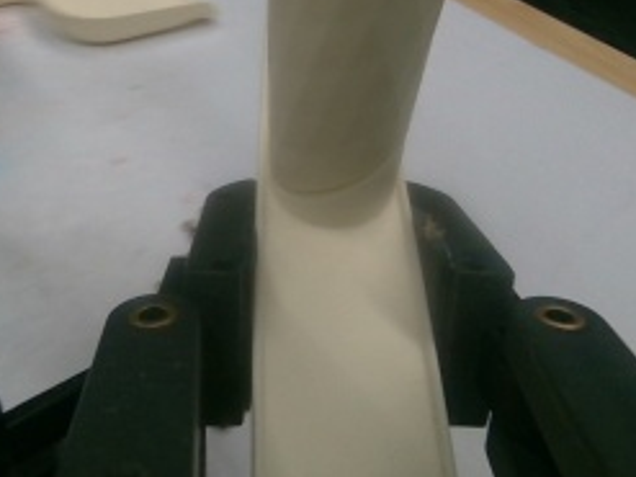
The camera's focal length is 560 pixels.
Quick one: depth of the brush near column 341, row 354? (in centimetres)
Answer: approx. 8.3 cm
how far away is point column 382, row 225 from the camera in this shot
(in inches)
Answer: approx. 3.8 in
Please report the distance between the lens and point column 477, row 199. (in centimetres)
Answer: approx. 29.4 cm
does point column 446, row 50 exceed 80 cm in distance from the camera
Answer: no
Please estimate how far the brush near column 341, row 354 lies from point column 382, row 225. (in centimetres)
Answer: approx. 2.5 cm
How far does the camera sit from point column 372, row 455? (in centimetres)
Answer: approx. 7.5 cm
